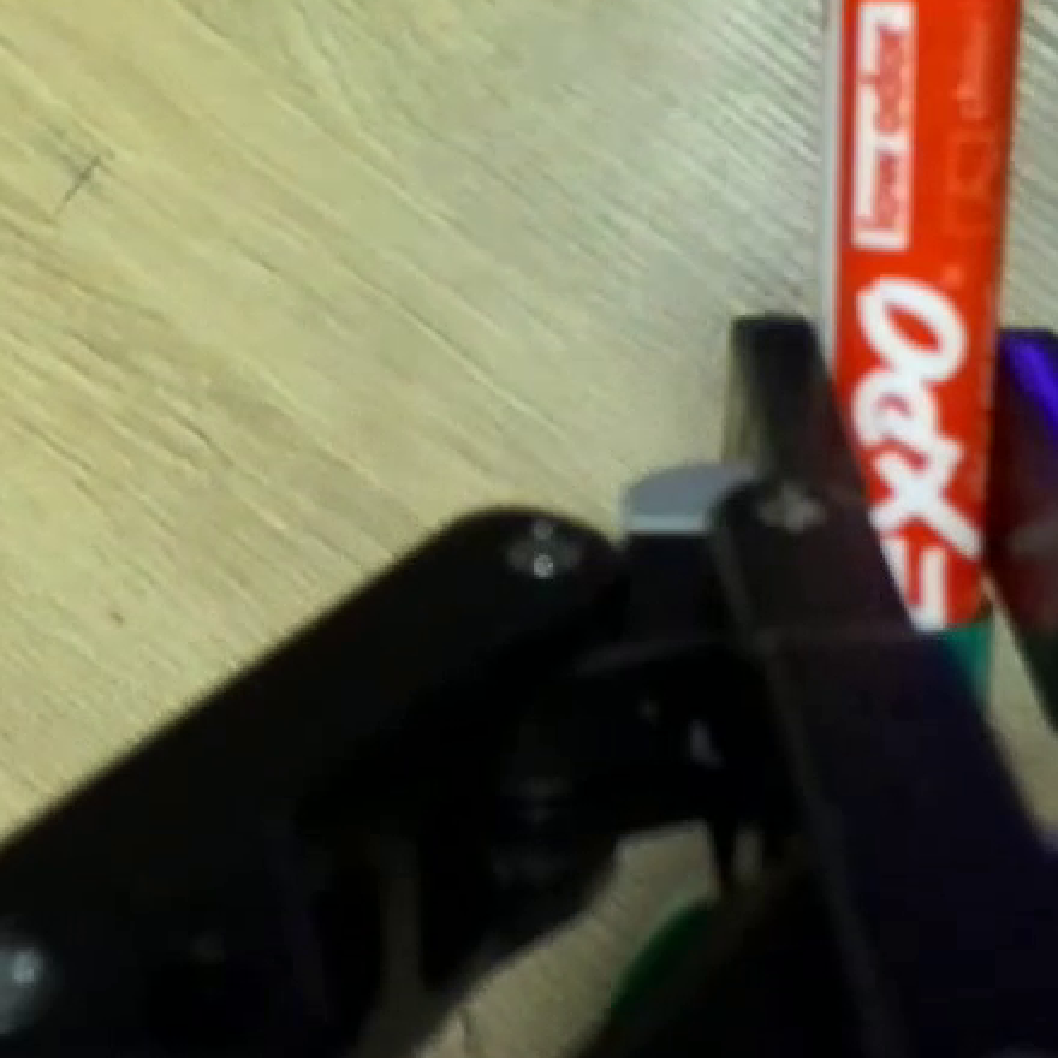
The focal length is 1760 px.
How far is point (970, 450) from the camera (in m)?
0.163
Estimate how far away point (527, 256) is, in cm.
38.6
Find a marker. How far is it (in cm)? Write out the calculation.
Location: (926, 181)
Opposite edges: (832, 186), (1007, 196)
Apparent span = √((1007 - 832)² + (196 - 186)²) = 175 px
Physical span ≈ 1.6 cm
Depth = focal length · physical span / apparent span = 1760 · 1.6 / 175 = 16.1 cm
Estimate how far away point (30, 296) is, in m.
0.407
